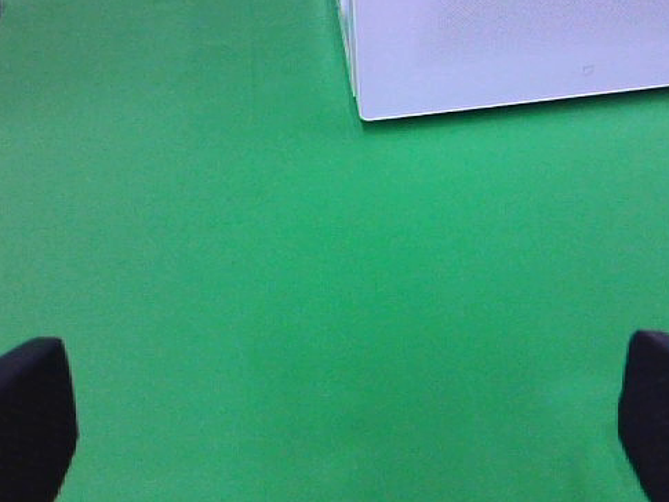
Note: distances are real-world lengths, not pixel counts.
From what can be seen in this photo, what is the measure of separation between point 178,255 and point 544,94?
29.8 centimetres

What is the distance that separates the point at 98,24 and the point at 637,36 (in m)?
0.489

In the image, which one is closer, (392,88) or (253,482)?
(253,482)

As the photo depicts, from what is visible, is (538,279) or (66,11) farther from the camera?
(66,11)

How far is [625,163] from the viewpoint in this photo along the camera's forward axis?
1.588 feet

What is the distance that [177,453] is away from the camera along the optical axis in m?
0.372

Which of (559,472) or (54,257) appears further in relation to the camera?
(54,257)

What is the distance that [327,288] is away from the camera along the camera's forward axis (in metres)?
0.434

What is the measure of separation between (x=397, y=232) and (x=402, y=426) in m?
0.139

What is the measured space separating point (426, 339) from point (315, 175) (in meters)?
0.162

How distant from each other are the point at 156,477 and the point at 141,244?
6.59 inches

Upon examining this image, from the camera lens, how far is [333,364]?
15.69 inches

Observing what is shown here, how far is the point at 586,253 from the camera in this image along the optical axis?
0.437 metres

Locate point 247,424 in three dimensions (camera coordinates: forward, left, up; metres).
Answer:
(0.379, 0.047, -0.094)

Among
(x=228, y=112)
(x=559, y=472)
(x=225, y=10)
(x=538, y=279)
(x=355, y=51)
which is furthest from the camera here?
(x=225, y=10)

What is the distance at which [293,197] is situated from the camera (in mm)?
490

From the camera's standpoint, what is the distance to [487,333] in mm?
404

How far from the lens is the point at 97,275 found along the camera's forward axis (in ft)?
1.498

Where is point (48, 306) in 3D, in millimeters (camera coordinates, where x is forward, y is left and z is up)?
(442, 181, -35)

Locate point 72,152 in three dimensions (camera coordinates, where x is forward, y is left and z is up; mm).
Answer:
(541, 206, 78)

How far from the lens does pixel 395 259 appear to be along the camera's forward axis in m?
0.445

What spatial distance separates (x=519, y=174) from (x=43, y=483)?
42.5 centimetres

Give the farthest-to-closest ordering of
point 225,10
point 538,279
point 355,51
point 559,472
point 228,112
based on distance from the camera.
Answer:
point 225,10 → point 228,112 → point 355,51 → point 538,279 → point 559,472
